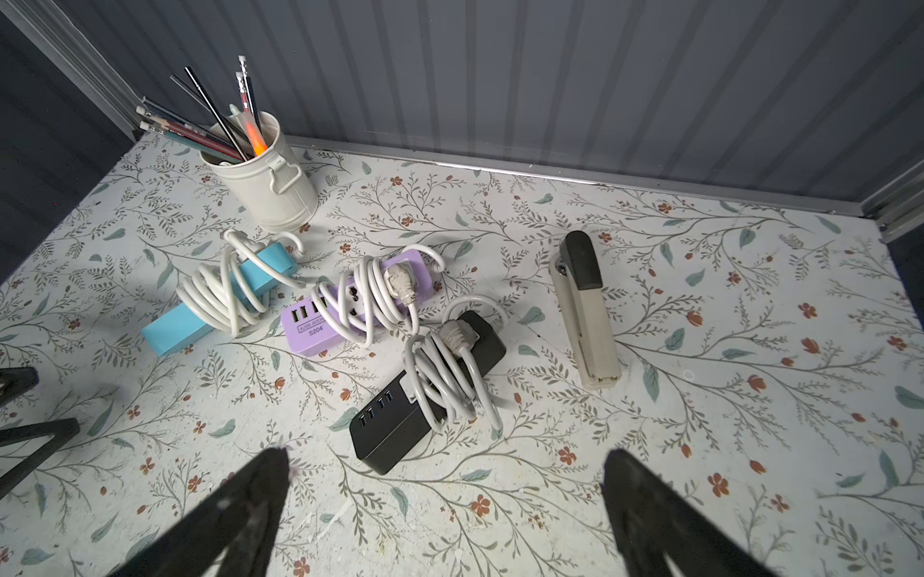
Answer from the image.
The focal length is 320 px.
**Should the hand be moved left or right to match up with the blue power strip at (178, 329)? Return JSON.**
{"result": "left"}

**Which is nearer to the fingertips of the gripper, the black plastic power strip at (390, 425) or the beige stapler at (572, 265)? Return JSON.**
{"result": "black plastic power strip"}

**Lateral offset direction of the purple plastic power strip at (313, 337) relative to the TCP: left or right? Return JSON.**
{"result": "left"}

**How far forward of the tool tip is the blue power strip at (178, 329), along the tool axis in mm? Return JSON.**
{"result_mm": 215}

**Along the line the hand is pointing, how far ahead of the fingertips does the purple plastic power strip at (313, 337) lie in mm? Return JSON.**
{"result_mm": 207}

